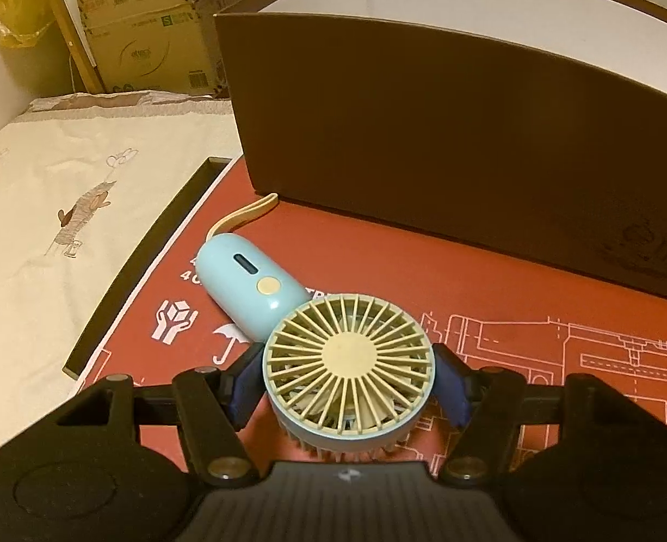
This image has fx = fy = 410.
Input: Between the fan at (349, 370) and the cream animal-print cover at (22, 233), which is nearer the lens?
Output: The fan, it seems.
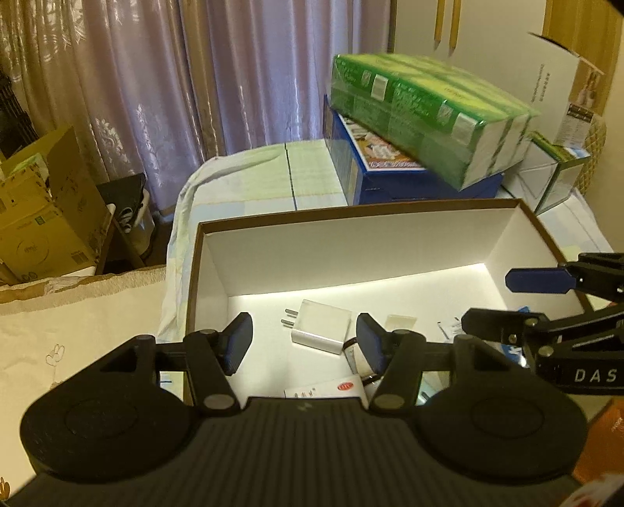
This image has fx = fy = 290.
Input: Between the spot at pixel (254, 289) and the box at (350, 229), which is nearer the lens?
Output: The box at (350, 229), it seems.
